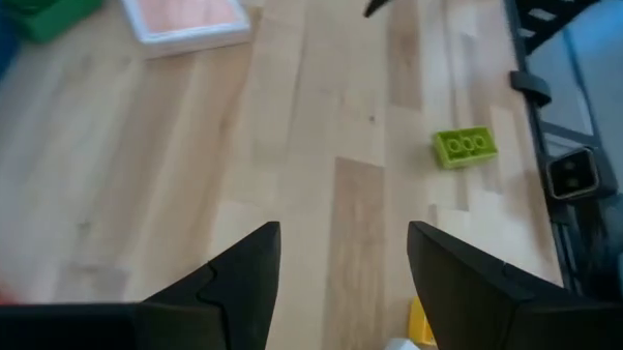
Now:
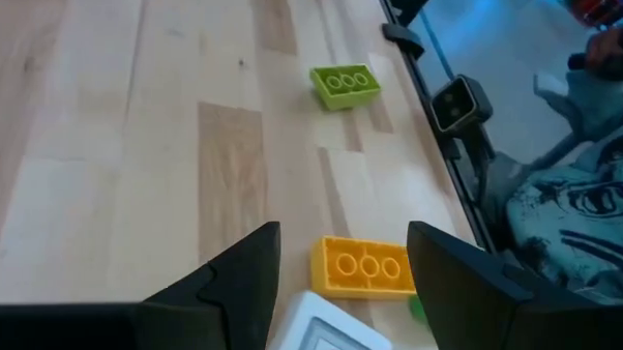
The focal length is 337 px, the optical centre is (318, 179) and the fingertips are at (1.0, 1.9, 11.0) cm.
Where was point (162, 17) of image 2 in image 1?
[314, 76]
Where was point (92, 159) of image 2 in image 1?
[259, 202]
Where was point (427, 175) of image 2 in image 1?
[529, 236]
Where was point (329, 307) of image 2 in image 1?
out of view
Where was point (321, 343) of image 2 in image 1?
out of view
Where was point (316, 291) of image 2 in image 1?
[413, 340]
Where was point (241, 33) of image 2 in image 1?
[374, 89]
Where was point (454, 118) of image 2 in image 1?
[571, 189]
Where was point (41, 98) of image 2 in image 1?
[230, 152]
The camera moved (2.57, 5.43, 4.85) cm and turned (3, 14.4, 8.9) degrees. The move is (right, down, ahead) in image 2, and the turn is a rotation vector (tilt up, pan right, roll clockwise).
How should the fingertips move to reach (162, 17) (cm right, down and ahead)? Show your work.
Match in image 1: (314, 76)
Lens distortion: small
Without the rotation = (314, 76) rotated by (-3, -14.4, -8.9) degrees = (213, 100)
Shift in y = 100 − 17 = 83 px
Pixels from centre = 100 − 179 = -79 px
Depth = (focal length × move down − pixels from centre × move ahead) ÷ shift = (337 × 5.43 − (-79) × 4.85) ÷ 83 = (1829.91 − (-383.15)) ÷ 83 = 2213.06 ÷ 83 = 26.7 cm
Right of the camera ≈ -12.5 cm
Down from the camera ≈ -13.0 cm
From the fingertips = (right, down, depth) − fingertips = (-12.5, -13.0, 26.7) − (1.0, 1.9, 11.0) = (-13.5, -14.9, 15.7) cm
Would the fingertips close on that exact spot? no
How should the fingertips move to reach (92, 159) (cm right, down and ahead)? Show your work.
Match in image 1: (259, 202)
Lens distortion: small
Without the rotation = (259, 202) rotated by (-3, -14.4, -8.9) degrees = (172, 239)
Shift in x = 172 − 92 = 80 px
Pixels from centre = 172 − 318 = -146 px
Depth = (focal length × move right − pixels from centre × move ahead) ÷ shift = (337 × 2.57 − (-146) × 4.85) ÷ 80 = (866.09 − (-708.1)) ÷ 80 = 1574.19 ÷ 80 = 19.7 cm
Right of the camera ≈ -13.4 cm
Down from the camera ≈ -1.1 cm
From the fingertips = (right, down, depth) − fingertips = (-13.4, -1.1, 19.7) − (1.0, 1.9, 11.0) = (-14.4, -3.0, 8.7) cm
Would the fingertips close on that exact spot? no
